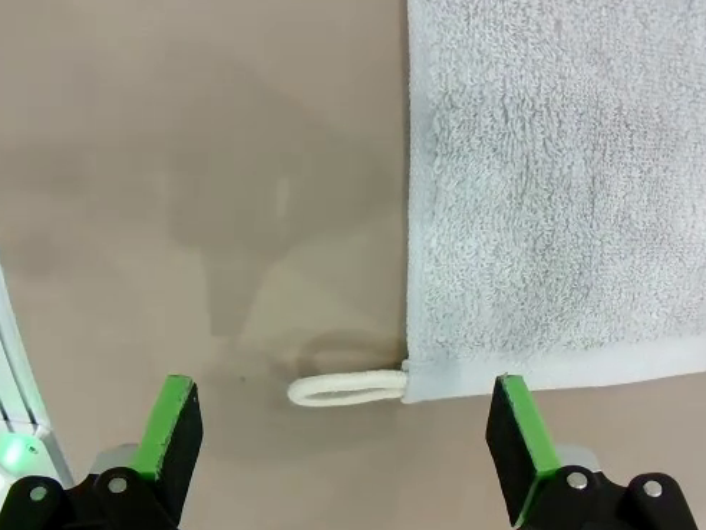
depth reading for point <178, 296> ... 15.5 cm.
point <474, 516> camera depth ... 19.8 cm.
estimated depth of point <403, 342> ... 16.3 cm.
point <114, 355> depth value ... 16.4 cm.
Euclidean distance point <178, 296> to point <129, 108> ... 5.9 cm.
